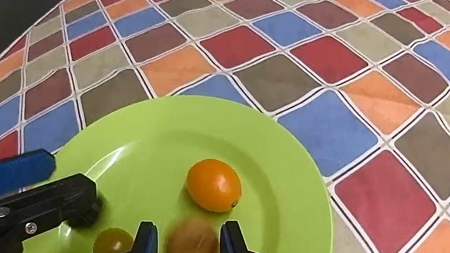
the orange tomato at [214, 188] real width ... 1.5 in
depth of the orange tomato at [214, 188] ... 7.1 in
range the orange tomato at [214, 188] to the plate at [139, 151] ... 3.2 in
